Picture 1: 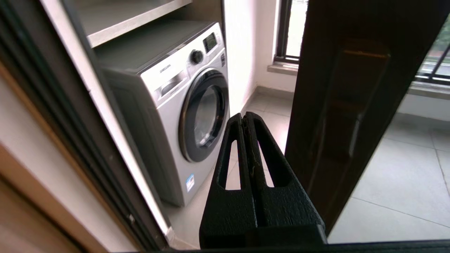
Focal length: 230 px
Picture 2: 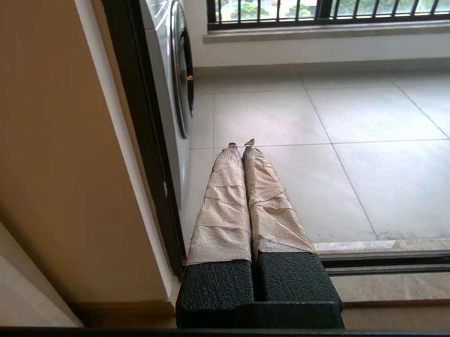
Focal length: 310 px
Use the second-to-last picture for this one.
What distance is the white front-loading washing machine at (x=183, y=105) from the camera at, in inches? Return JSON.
{"estimate_in": 38.5}
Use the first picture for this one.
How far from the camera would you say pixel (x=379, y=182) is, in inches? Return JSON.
{"estimate_in": 53.6}
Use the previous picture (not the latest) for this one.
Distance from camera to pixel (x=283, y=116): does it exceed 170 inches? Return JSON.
{"estimate": false}
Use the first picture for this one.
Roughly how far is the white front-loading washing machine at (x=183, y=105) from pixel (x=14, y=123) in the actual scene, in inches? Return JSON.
{"estimate_in": 22.5}
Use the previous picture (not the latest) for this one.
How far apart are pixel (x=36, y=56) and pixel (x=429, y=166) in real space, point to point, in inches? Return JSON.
{"estimate_in": 77.8}
